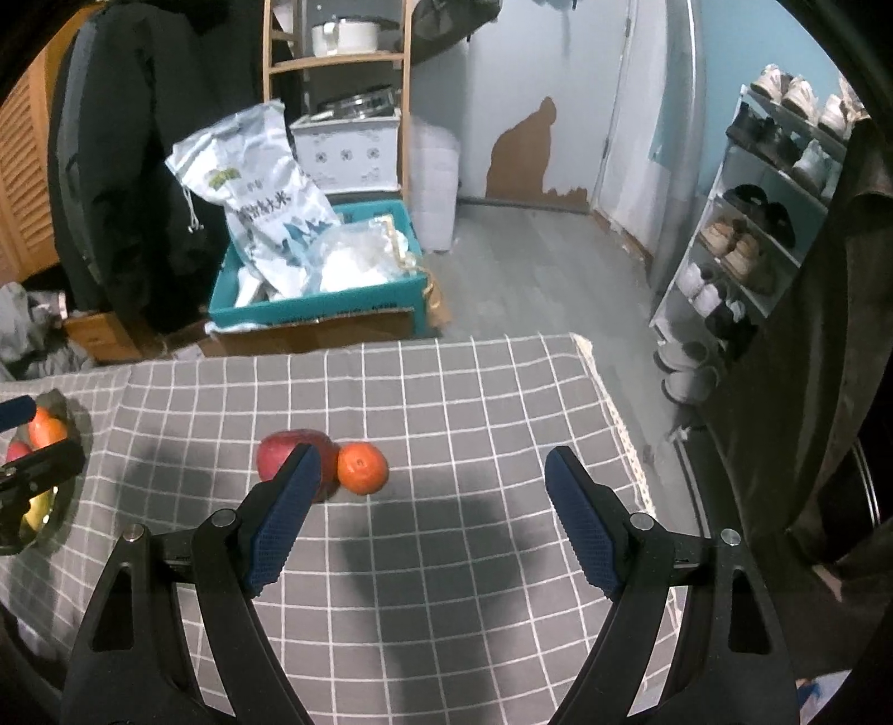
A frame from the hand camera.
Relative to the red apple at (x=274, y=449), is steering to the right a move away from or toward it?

Away from

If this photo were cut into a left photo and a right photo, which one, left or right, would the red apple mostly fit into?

Left

